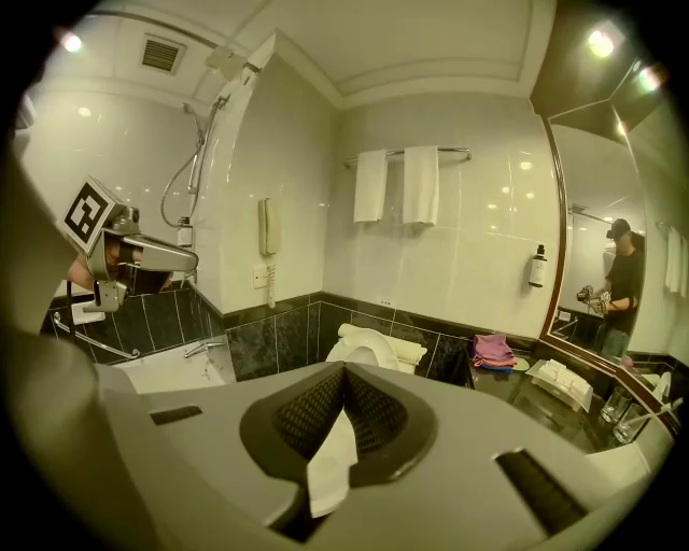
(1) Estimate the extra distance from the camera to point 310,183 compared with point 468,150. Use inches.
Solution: Along the optical axis, point 310,183 is offset behind point 468,150 by 11.0 inches.
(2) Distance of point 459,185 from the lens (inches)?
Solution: In camera coordinates, point 459,185 has a depth of 22.1 inches.
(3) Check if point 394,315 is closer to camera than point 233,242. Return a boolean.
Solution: False
